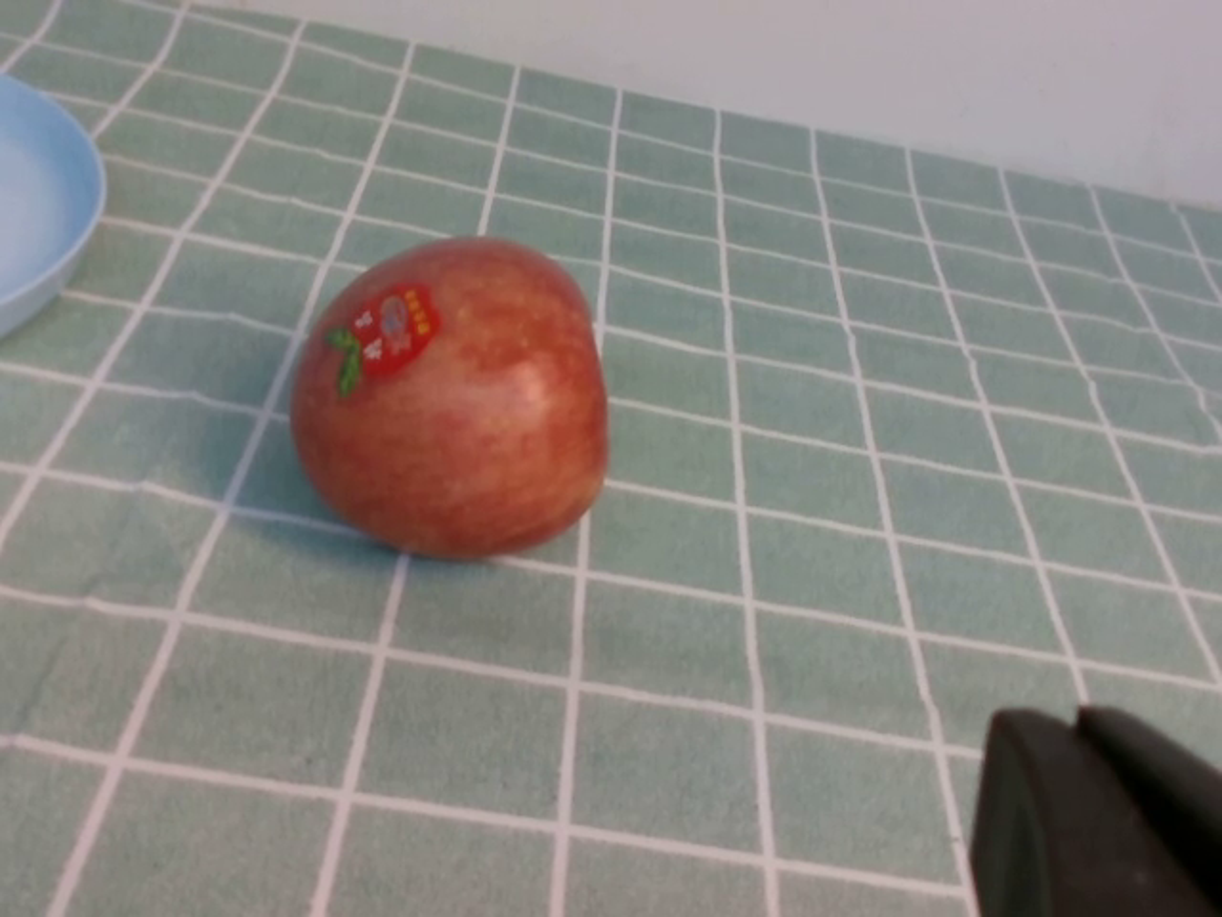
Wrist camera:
For a 20 centimeters opening, is the stickered apple at (x=449, y=396) narrow enough? Return a boolean. True
